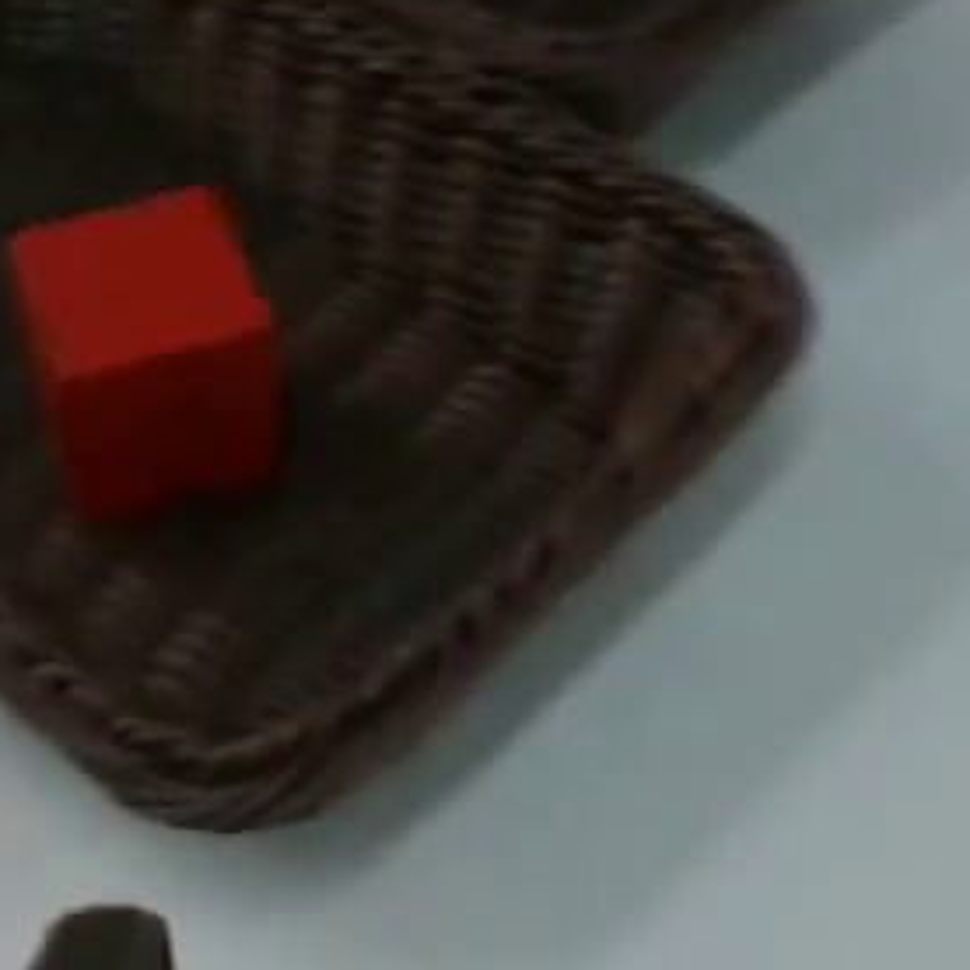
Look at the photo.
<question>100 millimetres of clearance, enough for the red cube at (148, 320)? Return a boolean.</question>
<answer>True</answer>
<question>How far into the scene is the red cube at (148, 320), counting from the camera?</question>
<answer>46.5 centimetres.</answer>
